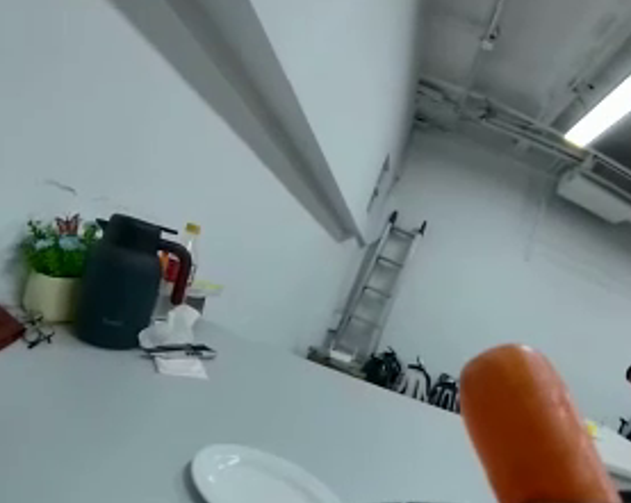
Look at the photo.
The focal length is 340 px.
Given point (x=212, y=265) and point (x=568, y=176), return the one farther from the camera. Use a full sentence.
Of point (x=212, y=265) and point (x=568, y=176), the more remote from the camera is point (x=568, y=176).
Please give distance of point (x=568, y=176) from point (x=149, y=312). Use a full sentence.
Measured in 3D, the distance from point (x=568, y=176) to point (x=149, y=312) is 3.70 m.
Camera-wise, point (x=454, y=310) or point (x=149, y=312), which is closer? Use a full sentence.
Of point (x=454, y=310) and point (x=149, y=312), the lower depth value goes to point (x=149, y=312).
